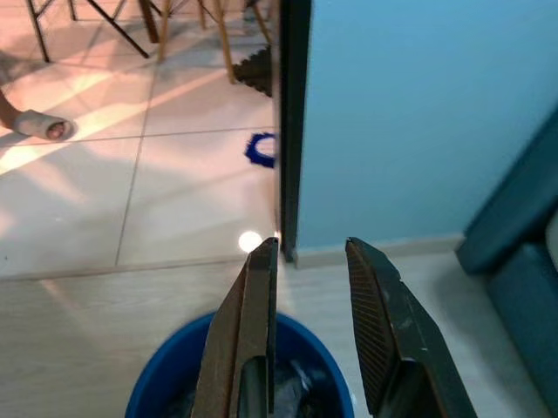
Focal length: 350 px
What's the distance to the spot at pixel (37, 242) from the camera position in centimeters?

about 92.5 cm

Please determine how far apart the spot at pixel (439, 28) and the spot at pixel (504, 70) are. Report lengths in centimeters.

about 13.2 cm

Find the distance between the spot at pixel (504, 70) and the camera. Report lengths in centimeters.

about 49.2 cm

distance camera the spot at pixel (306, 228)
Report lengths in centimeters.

about 77.3 cm

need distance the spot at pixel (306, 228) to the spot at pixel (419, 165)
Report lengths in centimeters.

about 26.3 cm

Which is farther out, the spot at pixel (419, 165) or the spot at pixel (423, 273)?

the spot at pixel (423, 273)

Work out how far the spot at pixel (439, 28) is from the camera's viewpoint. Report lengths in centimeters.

about 43.4 cm

